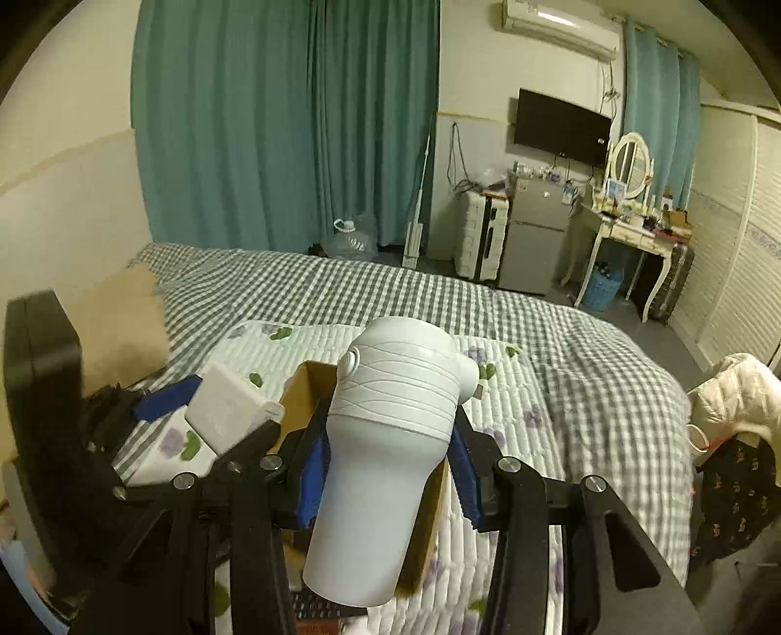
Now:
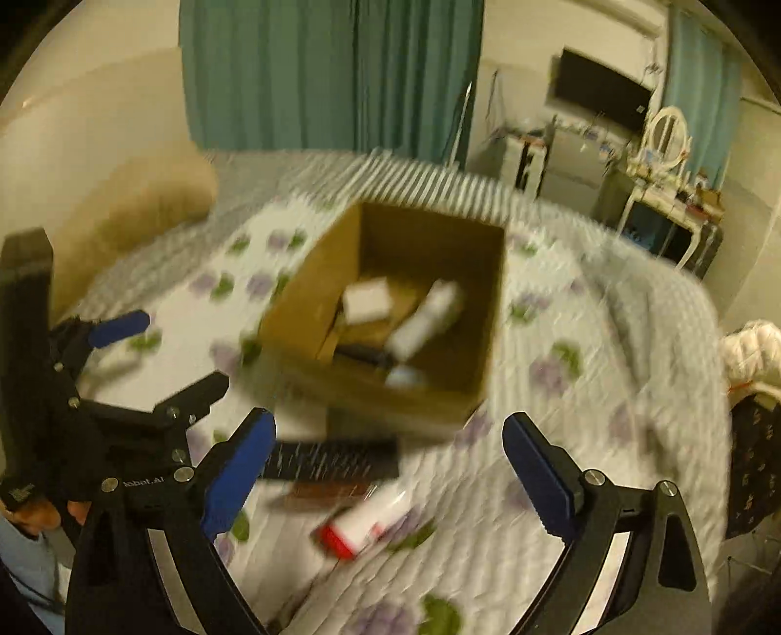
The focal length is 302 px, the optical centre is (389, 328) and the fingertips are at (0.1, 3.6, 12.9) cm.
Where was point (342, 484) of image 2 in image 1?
[320, 623]
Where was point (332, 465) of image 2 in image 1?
[310, 610]
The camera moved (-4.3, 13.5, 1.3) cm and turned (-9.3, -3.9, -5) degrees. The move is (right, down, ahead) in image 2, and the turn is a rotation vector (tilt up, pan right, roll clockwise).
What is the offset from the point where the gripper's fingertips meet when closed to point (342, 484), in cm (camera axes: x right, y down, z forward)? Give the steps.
Match in image 1: (320, 623)
Lens distortion: too large to triangulate
Estimated depth ≈ 23.9 cm
Right of the camera ≈ -4.1 cm
Down from the camera ≈ 13.8 cm
From the fingertips = (right, down, depth) - fingertips = (-4.1, 13.8, 23.9) - (0.1, 3.6, 12.9) = (-4.2, 10.2, 11.0) cm
Between the fingers? no
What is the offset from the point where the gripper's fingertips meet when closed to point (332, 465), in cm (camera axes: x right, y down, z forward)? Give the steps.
Match in image 1: (310, 610)
Lens distortion: too large to triangulate
Estimated depth ≈ 25.0 cm
Right of the camera ≈ -5.2 cm
Down from the camera ≈ 12.4 cm
From the fingertips = (right, down, depth) - fingertips = (-5.2, 12.4, 25.0) - (0.1, 3.6, 12.9) = (-5.3, 8.8, 12.1) cm
Between the fingers? no
